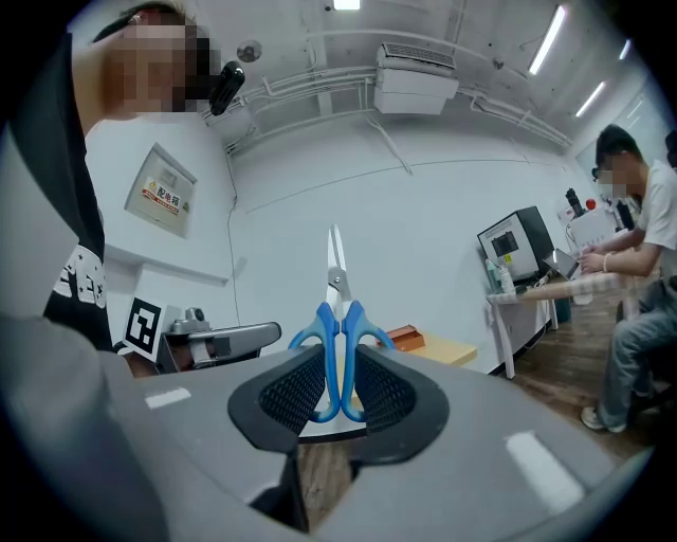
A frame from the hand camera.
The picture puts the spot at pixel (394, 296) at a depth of 112.4 cm.
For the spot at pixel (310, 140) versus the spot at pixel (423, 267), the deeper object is the spot at pixel (310, 140).
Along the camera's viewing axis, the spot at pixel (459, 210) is 124.8 cm out.
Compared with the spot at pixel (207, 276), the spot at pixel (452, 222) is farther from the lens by 28.1 cm.
